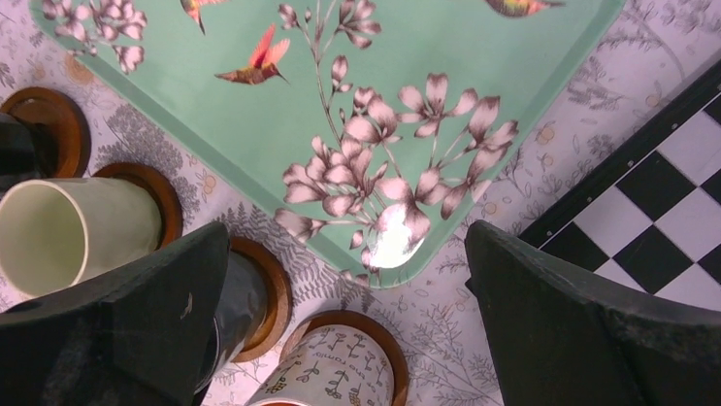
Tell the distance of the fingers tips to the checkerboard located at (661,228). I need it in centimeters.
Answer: roughly 24.7 cm
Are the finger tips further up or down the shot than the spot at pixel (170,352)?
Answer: up
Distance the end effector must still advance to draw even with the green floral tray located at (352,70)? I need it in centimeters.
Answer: roughly 20.3 cm
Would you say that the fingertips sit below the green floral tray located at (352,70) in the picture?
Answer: yes
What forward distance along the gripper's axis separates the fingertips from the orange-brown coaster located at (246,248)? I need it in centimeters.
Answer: roughly 10.3 cm
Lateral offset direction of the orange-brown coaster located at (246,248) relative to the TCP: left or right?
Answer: left
